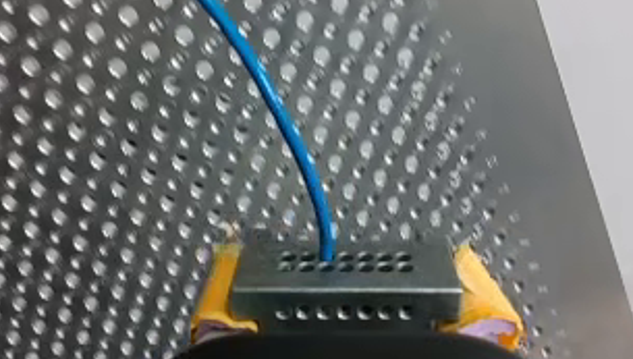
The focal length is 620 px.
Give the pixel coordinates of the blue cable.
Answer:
(264, 81)

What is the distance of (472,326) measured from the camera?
109 mm

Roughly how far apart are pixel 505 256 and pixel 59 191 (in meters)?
0.272

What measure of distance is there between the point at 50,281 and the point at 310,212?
168 millimetres

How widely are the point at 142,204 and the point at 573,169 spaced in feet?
0.835

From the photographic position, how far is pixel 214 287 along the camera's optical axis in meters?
0.119

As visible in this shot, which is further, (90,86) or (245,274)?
(90,86)

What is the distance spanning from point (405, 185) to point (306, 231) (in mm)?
67

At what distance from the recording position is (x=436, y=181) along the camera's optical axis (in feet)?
1.203

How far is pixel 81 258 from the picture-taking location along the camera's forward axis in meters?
0.391

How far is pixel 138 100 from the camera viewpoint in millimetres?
346

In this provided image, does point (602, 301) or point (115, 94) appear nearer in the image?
point (115, 94)

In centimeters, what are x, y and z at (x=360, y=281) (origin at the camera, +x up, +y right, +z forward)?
(-1.8, 0.8, 11.0)

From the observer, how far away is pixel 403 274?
4.37 inches

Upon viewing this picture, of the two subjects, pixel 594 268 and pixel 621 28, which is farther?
pixel 594 268

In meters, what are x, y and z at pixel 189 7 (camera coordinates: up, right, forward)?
(0.088, -0.064, 0.321)

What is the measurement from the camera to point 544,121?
0.350 m

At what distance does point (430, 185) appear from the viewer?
1.210 ft
